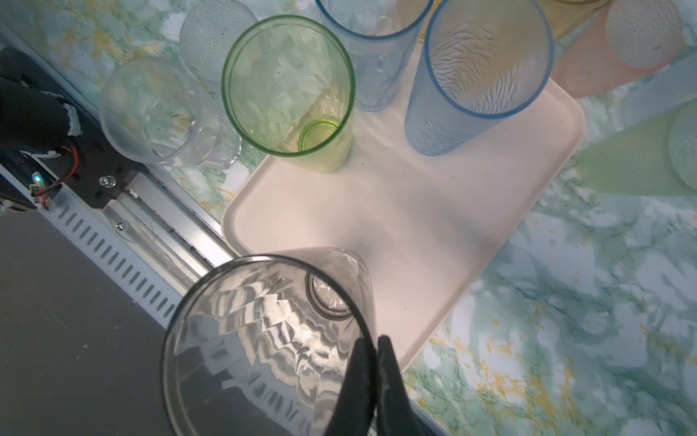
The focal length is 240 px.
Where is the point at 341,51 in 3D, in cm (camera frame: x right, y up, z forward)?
(-1.7, 9.2, 15.0)

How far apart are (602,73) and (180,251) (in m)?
0.48

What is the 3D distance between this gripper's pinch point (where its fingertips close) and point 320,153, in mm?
113

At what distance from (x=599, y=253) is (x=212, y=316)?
397mm

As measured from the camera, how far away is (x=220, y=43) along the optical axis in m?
0.22

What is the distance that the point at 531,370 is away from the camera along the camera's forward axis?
0.955 ft

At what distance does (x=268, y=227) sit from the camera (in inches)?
11.34

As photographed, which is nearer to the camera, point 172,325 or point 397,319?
point 172,325

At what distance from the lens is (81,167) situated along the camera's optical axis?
0.27 metres

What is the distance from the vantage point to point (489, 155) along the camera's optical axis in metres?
0.29

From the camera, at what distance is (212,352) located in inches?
4.33

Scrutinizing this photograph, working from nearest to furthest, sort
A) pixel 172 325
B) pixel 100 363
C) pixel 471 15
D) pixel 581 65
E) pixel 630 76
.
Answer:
pixel 172 325
pixel 471 15
pixel 630 76
pixel 581 65
pixel 100 363

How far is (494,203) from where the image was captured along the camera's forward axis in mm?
292

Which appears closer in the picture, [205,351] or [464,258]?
[205,351]

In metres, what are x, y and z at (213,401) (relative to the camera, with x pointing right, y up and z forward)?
(-0.066, -0.076, 0.103)

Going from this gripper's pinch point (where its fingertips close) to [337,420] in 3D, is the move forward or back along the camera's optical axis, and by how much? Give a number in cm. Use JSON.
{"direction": "back", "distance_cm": 3.7}

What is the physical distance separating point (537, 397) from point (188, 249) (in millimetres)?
446

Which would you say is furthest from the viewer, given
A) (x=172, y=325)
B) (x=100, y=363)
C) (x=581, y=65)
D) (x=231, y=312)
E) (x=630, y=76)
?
(x=100, y=363)

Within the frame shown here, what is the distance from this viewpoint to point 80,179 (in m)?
0.27

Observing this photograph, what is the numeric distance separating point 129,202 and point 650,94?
25.43 inches

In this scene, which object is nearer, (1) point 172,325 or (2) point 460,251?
(1) point 172,325

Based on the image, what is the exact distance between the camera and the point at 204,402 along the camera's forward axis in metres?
0.10

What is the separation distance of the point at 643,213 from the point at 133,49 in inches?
25.49

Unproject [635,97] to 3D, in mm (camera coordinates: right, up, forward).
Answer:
(332, 132, 301)

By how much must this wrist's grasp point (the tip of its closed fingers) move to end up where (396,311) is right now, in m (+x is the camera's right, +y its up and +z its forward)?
(0.035, -0.060, 0.193)

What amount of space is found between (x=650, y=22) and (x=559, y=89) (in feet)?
0.26

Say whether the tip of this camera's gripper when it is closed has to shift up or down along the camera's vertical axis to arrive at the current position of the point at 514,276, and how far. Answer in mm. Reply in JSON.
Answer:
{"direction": "down", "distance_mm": 23}
